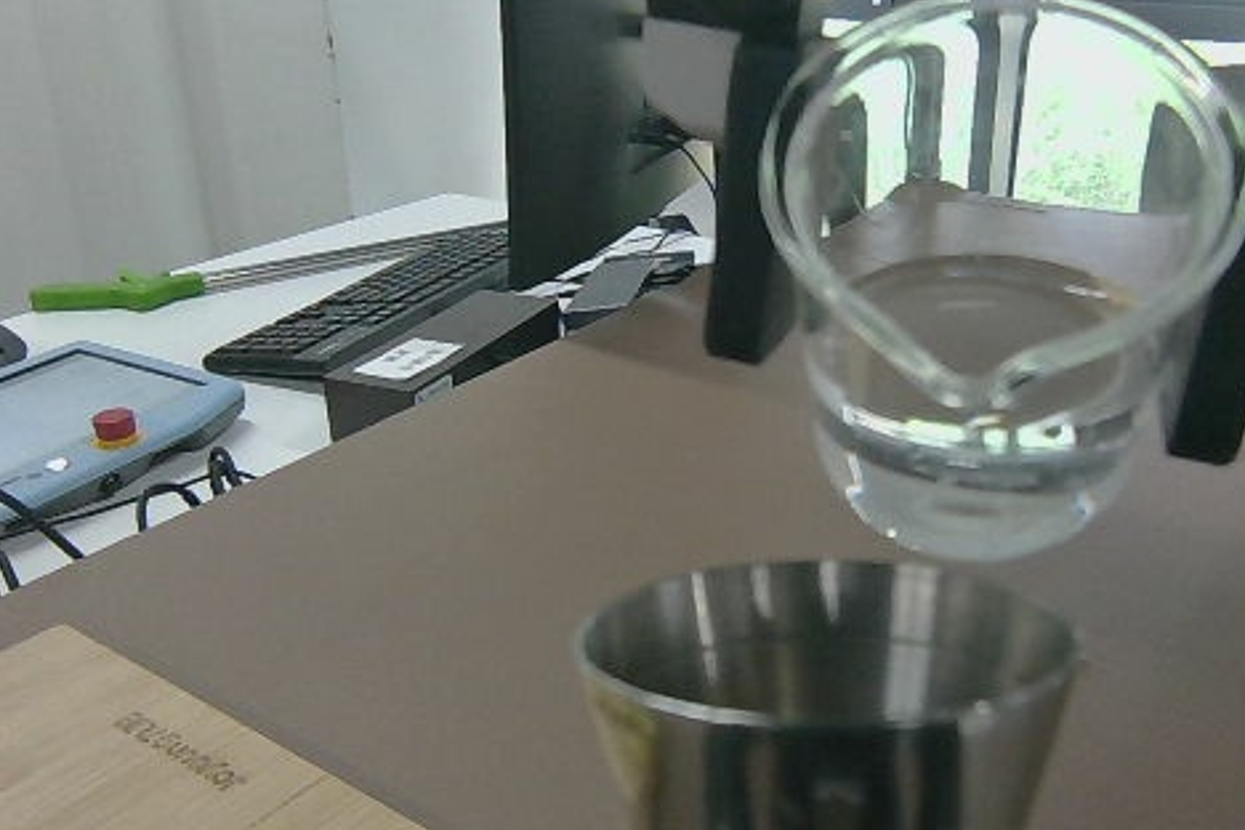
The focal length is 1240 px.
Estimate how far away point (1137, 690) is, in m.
0.519
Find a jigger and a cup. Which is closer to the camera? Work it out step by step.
Jigger: at (826, 730), depth ≈ 10.5 cm
Cup: at (1009, 179), depth ≈ 13.6 cm
Compare the depths: 10.5 < 13.6
Closer: jigger
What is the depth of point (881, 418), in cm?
13.0
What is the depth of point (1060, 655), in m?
0.133
